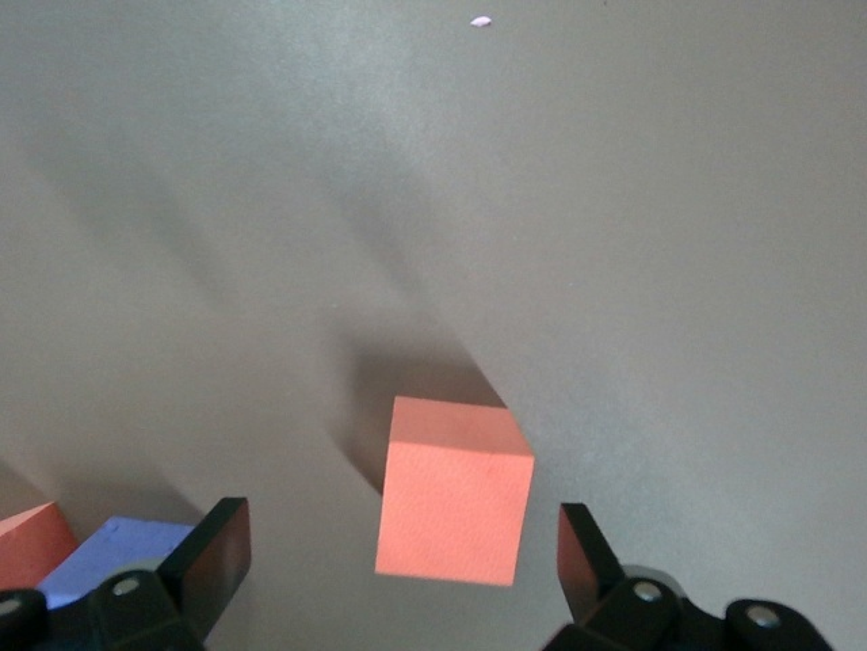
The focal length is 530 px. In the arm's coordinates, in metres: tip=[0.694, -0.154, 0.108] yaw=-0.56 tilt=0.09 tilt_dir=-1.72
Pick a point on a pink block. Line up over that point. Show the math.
Pink block: at (458, 467)
Going straight down, the gripper lands at: (407, 465)
Error right in the picture ≈ 0.021 m
Error up in the picture ≈ -0.001 m
Picture right, in the arm's axes = (cos(yaw), sin(yaw)) = (cos(-0.56), sin(-0.56)) = (0.847, -0.531)
Picture up, in the arm's axes = (-sin(yaw), cos(yaw)) = (0.531, 0.847)
Move = error right × picture right + error up × picture up = 0.021 × (0.847, -0.531) + (-0.001) × (0.531, 0.847) = (0.017, -0.012) m
Target = tip + move = (0.694, -0.154) + (0.017, -0.012) = (0.711, -0.166) m
Distance to move = √(0.017² + (-0.012)²) = 0.021 m
Lined up already (within 0.02 m)? 0.021 ≥ 0.02, so no
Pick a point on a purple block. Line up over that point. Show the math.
Purple block: at (128, 543)
Going straight down, the gripper lands at: (407, 465)
Error right in the picture ≈ -0.144 m
Error up in the picture ≈ -0.057 m
Picture right, in the arm's axes = (cos(yaw), sin(yaw)) = (cos(-0.56), sin(-0.56)) = (0.847, -0.531)
Picture up, in the arm's axes = (-sin(yaw), cos(yaw)) = (0.531, 0.847)
Move = error right × picture right + error up × picture up = -0.144 × (0.847, -0.531) + (-0.057) × (0.531, 0.847) = (-0.152, 0.028) m
Target = tip + move = (0.694, -0.154) + (-0.152, 0.028) = (0.542, -0.126) m
Distance to move = √((-0.152)² + 0.028²) = 0.155 m
Lined up already (within 0.02 m)? 0.155 ≥ 0.02, so no
